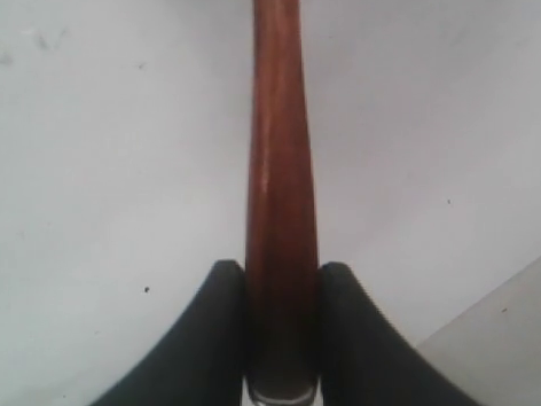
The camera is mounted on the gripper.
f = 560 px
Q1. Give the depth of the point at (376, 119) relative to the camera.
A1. 25.1 cm.

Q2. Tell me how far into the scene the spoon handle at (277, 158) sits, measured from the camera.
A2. 11.1 cm.

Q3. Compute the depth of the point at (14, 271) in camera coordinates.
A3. 22.4 cm.

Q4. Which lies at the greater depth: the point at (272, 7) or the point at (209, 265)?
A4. The point at (209, 265).

